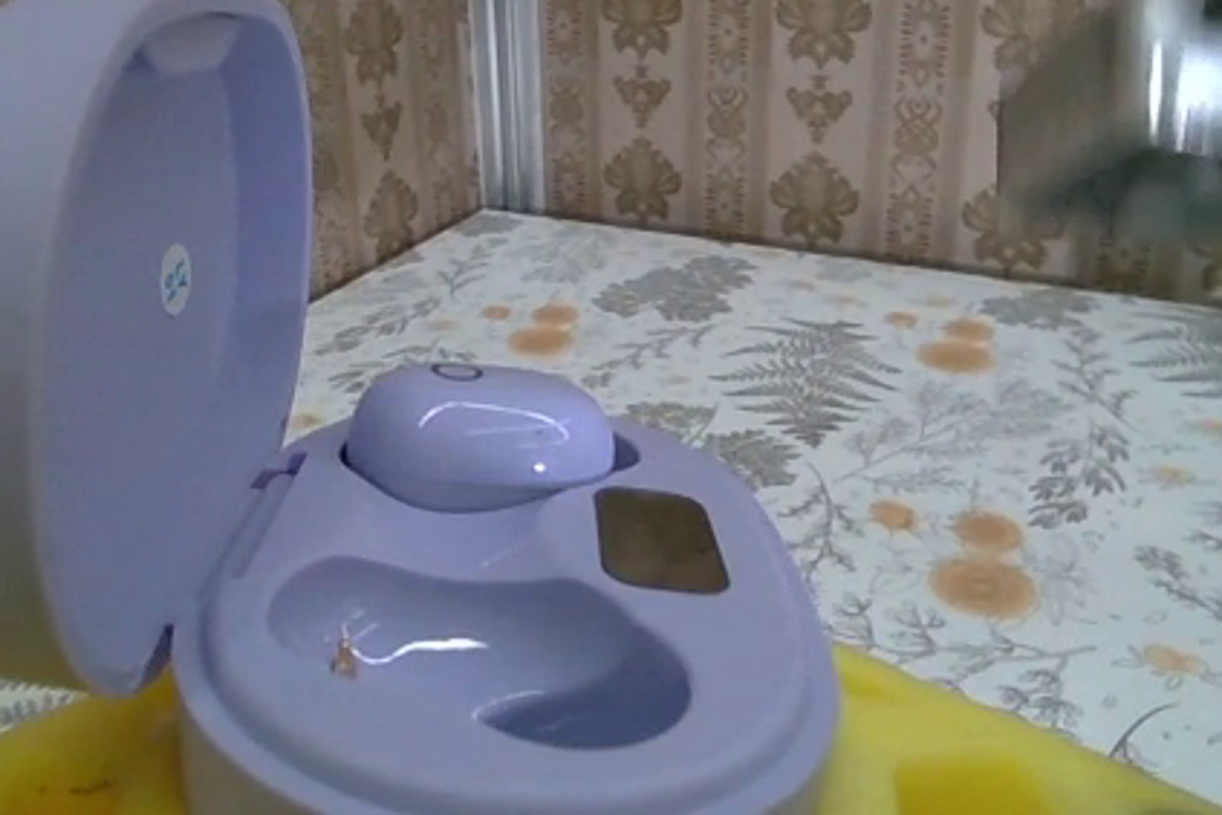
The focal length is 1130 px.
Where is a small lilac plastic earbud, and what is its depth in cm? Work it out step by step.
Location: (449, 434)
Endpoints: (348, 437), (613, 437)
Size in pixels = 613 - 348 = 265 px
True size ~ 2.1 cm
Depth = focal length * true size / size in pixels = 1130 * 2.1 / 265 = 9.0 cm
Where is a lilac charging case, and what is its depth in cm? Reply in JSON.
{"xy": [489, 773], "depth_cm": 5.2}
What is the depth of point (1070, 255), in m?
0.766
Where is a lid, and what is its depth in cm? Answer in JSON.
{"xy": [91, 310], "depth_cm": 6.5}
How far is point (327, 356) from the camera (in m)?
0.684
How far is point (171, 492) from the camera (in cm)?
7.9
